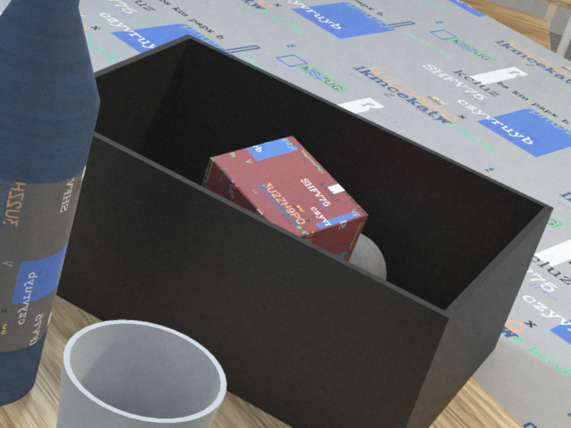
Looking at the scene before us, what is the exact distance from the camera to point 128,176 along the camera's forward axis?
2.844ft

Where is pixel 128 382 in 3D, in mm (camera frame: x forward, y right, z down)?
(741, -83, 89)

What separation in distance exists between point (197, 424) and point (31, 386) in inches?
7.37

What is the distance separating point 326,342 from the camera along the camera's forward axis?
83.9 centimetres

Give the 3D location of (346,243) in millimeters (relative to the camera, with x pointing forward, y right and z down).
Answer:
(898, 39, 19)

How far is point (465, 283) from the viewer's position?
100.6cm

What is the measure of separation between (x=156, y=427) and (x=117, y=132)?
384 mm

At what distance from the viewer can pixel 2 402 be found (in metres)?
0.81

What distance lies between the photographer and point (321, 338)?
840 millimetres

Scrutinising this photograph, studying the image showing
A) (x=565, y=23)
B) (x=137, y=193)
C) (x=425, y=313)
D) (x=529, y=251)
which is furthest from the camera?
(x=565, y=23)

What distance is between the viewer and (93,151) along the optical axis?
0.87 meters

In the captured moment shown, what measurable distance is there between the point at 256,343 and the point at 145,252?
0.296 feet

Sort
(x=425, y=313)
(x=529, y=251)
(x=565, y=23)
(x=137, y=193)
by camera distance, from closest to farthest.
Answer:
(x=425, y=313) < (x=137, y=193) < (x=529, y=251) < (x=565, y=23)

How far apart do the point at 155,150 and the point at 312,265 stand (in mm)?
290

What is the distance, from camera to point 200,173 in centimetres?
108.0

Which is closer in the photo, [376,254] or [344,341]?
[344,341]

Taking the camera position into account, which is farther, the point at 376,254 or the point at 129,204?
the point at 376,254

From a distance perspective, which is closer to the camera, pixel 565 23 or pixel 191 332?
pixel 191 332

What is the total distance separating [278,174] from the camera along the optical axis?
89.4 centimetres

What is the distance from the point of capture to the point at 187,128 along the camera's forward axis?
1.07 meters

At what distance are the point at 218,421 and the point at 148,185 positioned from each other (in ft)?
0.49

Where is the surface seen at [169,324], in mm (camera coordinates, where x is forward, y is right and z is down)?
(889, -73, 70)

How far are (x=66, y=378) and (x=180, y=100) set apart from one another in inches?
16.65
